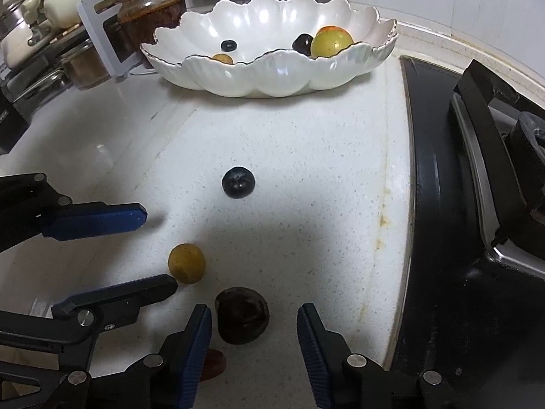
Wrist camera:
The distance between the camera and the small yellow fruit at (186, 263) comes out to 5.6 inches.
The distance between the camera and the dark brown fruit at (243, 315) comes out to 4.8 inches.
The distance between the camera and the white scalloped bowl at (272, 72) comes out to 6.6 inches.
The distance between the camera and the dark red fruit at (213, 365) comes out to 4.7 inches.
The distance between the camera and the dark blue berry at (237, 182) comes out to 6.7 inches.
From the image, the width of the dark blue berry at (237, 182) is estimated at 0.9 inches.
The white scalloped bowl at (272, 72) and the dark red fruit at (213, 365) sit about 7.6 inches from each other.
